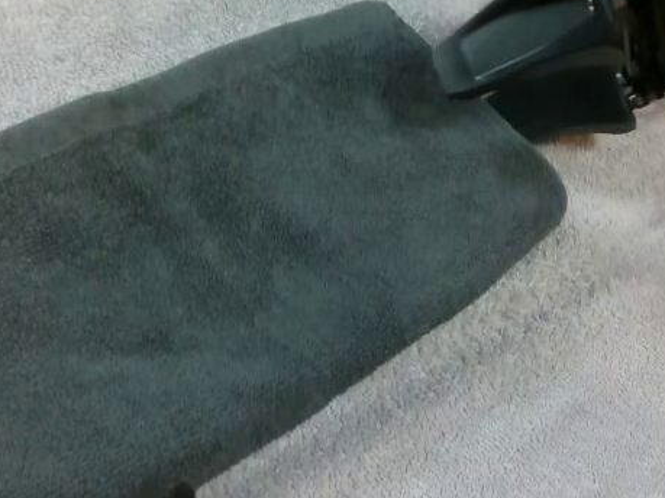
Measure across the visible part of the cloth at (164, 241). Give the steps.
True span ~ 14.5 cm
Edges: (85, 98), (273, 438)
Span in the image = sqrt((273 - 85)**2 + (438 - 98)**2) = 389 px
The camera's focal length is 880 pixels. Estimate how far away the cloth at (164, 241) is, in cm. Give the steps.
Depth = focal length * true span / span in the image = 880 * 14.5 / 389 = 32.8 cm
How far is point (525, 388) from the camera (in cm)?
37.5
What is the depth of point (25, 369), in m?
0.290
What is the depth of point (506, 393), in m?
0.370
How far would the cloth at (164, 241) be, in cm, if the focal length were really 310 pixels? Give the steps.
Depth = focal length * true span / span in the image = 310 * 14.5 / 389 = 11.6 cm
